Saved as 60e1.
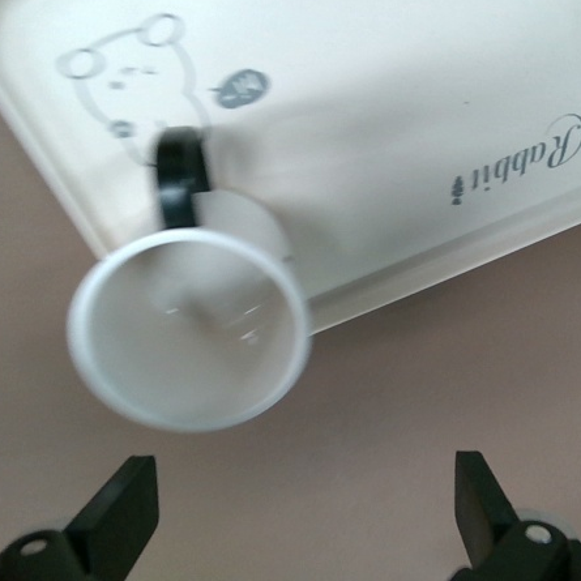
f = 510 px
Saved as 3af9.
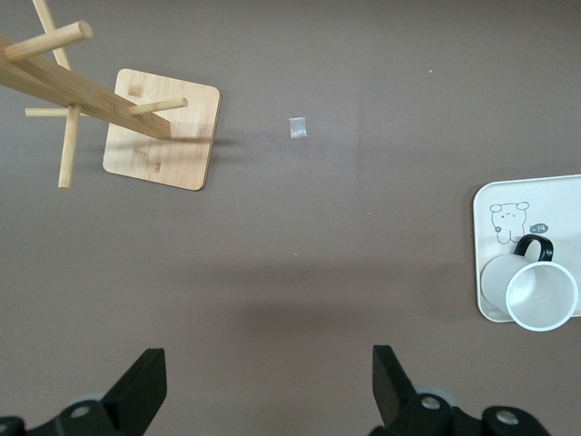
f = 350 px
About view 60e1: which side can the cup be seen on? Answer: left
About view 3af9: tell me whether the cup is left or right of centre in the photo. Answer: right
